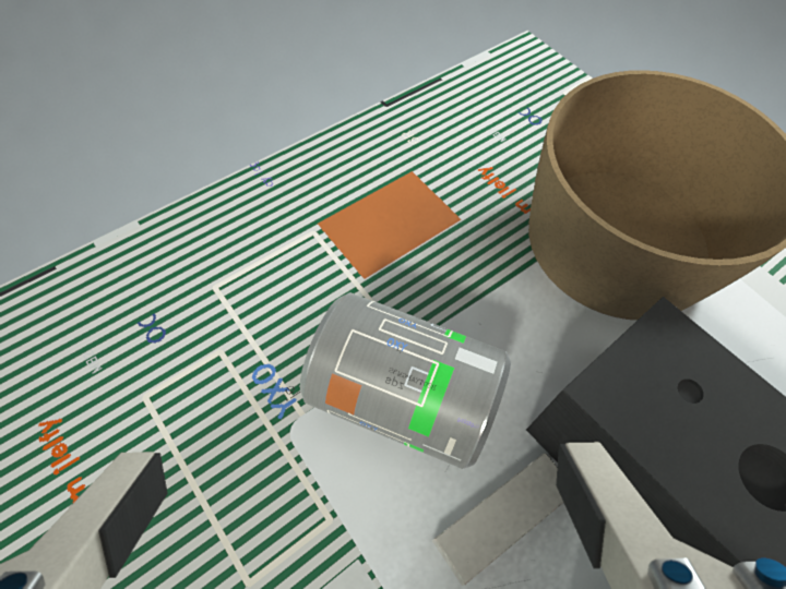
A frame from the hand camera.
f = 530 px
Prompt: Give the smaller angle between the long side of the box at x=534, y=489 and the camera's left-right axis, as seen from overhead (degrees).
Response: 35

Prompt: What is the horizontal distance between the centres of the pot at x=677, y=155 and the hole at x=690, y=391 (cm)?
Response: 15.8

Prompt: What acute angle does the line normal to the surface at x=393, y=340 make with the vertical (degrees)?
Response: 6

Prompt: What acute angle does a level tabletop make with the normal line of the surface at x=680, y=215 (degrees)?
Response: 90

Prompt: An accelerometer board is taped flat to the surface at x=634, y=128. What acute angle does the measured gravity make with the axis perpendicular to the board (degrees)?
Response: 82

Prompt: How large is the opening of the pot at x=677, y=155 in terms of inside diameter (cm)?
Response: 16.4

